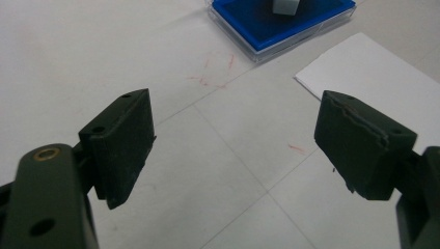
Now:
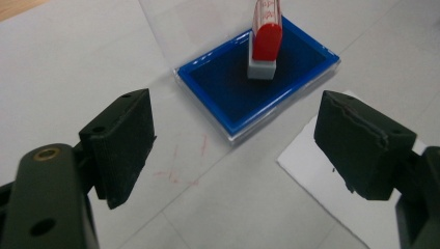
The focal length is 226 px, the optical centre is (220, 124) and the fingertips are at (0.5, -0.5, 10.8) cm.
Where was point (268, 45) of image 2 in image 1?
out of view
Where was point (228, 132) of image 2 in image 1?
[254, 48]
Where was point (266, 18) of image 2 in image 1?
out of view
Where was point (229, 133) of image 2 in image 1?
[255, 49]
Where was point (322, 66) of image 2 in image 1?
[339, 9]
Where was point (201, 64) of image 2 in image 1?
[234, 0]
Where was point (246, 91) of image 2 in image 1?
[271, 22]
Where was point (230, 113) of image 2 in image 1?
[257, 35]
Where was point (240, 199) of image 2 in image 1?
[261, 101]
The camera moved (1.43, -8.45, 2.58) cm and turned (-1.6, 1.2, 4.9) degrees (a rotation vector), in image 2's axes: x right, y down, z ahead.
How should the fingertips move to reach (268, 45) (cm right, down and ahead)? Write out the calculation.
In image 1: out of view, so can't triangulate
Depth ≈ 17.2 cm
Right of the camera = (x - centre x) · depth / focal length = (268 - 220) · 17.2 / 226 = 3.7 cm
Down from the camera = (y - centre y) · depth / focal length = (45 - 124) · 17.2 / 226 = -6.0 cm
From the fingertips = (right, down, depth) - fingertips = (3.7, -6.0, 17.2) - (0.5, -0.5, 10.8) = (3.2, -5.5, 6.4) cm
Between the fingers? no
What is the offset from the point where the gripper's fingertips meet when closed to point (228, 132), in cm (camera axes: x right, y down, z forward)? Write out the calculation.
In image 1: (254, 48)
Lens distortion: small
Corrected for the turn = (254, 48) rotated by (1.6, -1.2, -4.9) degrees = (243, 39)
Shift in y = 39 - 132 = -93 px
Pixels from centre = 39 - 124 = -85 px
Depth = (focal length · move down - pixels from centre · move ahead) / shift = (226 · (-8.45) - (-85) · 2.58) / (-93) = (-1909.7 - (-219.3)) / (-93) = -1690.4 / (-93) = 18.2 cm
Right of the camera = (x - centre x) · depth / focal length = (228 - 220) · 18.2 / 226 = 0.6 cm
Down from the camera = (y - centre y) · depth / focal length = (132 - 124) · 18.2 / 226 = 0.6 cm
From the fingertips = (right, down, depth) - fingertips = (0.6, 0.6, 18.2) - (0.5, -0.5, 10.8) = (0.1, 1.1, 7.4) cm
Between the fingers? no
